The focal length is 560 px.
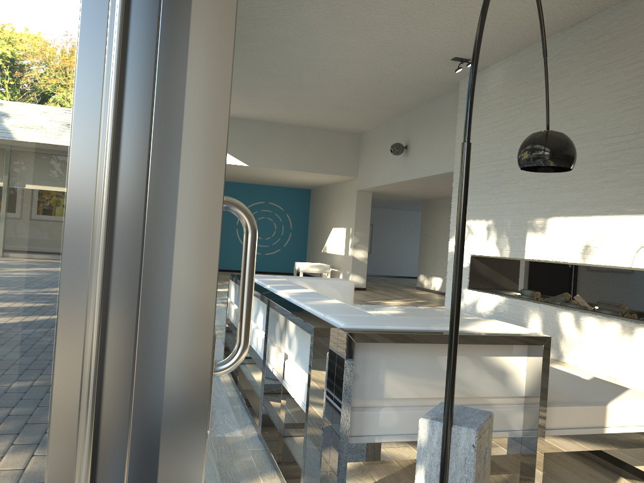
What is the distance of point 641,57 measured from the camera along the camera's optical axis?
4.34 m

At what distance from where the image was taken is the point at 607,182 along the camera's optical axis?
15.0ft

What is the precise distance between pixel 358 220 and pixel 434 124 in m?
3.32

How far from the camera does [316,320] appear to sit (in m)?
1.98

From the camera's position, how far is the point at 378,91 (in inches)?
306

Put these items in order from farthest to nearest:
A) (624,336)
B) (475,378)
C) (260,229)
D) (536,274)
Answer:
1. (260,229)
2. (536,274)
3. (624,336)
4. (475,378)

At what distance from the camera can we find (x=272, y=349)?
254cm

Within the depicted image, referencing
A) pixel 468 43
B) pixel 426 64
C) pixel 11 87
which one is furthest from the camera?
pixel 426 64

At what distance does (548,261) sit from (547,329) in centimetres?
63

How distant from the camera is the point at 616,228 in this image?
4464 millimetres

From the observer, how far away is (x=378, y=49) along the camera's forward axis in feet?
20.0

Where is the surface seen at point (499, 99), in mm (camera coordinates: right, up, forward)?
(1956, 1483, 6141)

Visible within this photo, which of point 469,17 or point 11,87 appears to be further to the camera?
point 469,17

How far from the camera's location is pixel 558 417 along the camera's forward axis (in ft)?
6.91

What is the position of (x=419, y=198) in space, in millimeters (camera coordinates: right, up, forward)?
(2063, 757, 11765)

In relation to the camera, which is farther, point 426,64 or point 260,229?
point 260,229

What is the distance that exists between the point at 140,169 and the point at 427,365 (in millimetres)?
1507

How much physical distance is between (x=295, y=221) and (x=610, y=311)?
388 inches

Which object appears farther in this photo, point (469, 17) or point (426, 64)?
point (426, 64)

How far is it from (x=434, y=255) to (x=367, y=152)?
2750mm

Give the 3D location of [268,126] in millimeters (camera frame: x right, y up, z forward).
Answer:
(-999, 1998, 10356)

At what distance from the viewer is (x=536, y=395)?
1.99 m

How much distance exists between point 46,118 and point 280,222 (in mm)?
13698
